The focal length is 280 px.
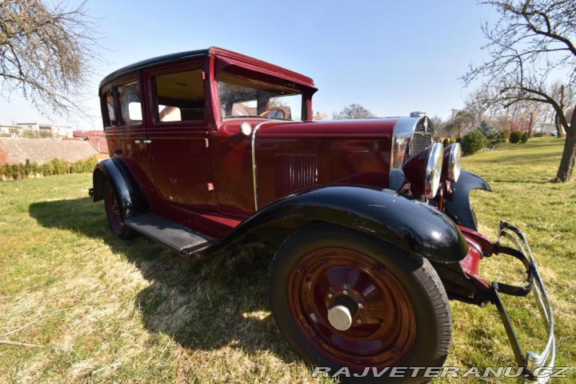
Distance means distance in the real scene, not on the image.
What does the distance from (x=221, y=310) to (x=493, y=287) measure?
1.88m

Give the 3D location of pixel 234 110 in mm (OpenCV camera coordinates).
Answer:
(-548, -832, 2842)

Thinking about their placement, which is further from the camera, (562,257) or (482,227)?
(482,227)

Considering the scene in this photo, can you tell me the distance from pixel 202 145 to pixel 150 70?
101 centimetres

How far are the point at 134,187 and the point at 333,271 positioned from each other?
114 inches

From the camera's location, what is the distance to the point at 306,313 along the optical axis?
1814 millimetres

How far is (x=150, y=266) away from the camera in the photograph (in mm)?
3031

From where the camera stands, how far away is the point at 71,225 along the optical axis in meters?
4.48

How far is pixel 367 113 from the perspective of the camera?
115 ft

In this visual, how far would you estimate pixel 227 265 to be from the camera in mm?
2967

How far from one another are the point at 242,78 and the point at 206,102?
457mm

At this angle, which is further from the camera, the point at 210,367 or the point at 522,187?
the point at 522,187

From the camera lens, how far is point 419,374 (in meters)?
1.43

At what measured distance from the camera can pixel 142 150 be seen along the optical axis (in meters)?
3.33

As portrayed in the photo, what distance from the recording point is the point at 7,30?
8859 millimetres

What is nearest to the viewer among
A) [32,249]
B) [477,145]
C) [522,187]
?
[32,249]

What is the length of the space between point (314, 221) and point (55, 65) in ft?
44.0

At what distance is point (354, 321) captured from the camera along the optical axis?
166 cm

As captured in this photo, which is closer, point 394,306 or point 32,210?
point 394,306

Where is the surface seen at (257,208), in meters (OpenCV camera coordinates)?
(-0.29, 0.15, 2.62)

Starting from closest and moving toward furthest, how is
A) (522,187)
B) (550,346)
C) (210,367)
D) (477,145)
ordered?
(550,346) → (210,367) → (522,187) → (477,145)

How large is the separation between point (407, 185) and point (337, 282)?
902mm

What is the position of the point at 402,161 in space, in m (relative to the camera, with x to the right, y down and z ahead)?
(0.79, -0.21, 1.94)
